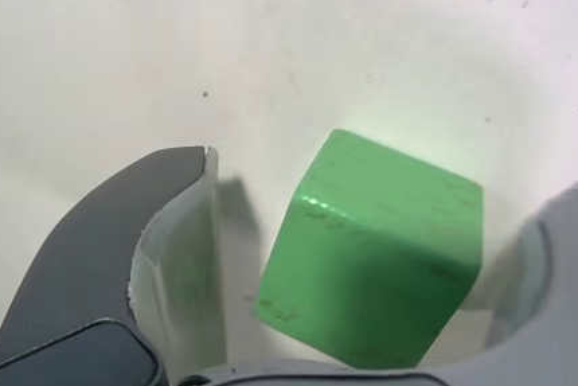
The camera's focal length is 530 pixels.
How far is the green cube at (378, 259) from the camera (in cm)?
10.9
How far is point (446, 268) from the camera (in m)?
0.10
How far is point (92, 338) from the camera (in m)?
0.07
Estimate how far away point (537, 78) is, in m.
0.12
